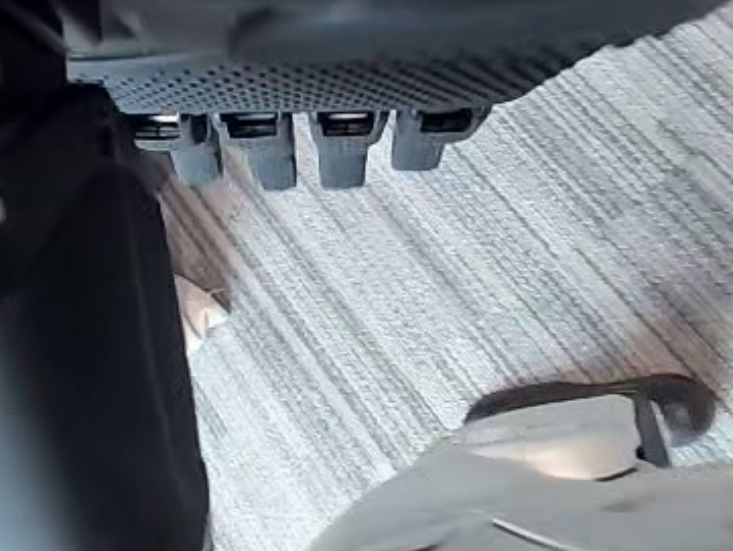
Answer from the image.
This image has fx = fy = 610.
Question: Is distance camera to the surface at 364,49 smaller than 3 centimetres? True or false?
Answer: False

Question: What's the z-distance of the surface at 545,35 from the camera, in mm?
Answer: 67 millimetres

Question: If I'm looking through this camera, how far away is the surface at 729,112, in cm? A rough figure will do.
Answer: 54 centimetres

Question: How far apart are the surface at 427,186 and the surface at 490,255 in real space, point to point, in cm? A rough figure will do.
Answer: 9 centimetres

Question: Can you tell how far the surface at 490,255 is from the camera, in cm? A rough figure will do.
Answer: 58 centimetres

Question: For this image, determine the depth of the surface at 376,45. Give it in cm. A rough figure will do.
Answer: 6 centimetres

